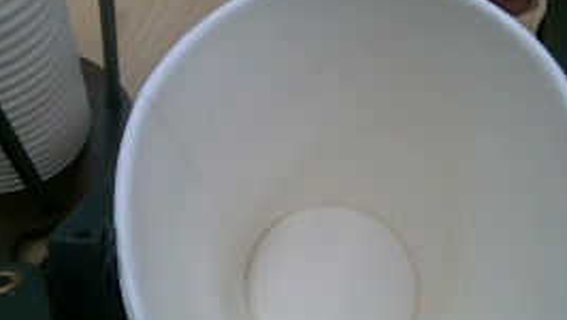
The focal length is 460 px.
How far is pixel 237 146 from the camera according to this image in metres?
0.090

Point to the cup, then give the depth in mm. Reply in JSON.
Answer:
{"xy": [361, 210], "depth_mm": 111}

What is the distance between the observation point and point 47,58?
0.166 m

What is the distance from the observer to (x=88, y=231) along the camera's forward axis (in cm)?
6.9

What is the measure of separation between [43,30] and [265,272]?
0.374ft

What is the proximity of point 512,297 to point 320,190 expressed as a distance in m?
0.050

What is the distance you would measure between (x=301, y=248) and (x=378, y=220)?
0.83 inches

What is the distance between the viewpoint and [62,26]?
0.558 feet

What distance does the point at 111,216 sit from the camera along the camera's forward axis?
7.2 cm

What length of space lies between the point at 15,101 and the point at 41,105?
0.012 m

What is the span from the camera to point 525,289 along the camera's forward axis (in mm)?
68

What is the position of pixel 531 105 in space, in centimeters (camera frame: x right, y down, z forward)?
(3.6, -0.8, 6.7)

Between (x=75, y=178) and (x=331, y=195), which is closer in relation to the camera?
(x=331, y=195)

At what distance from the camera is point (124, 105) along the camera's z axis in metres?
0.237

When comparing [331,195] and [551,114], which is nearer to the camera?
[551,114]

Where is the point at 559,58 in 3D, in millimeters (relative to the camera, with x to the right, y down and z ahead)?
(78, -29, 132)

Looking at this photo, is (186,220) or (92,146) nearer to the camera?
(186,220)

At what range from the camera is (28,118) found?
0.172m
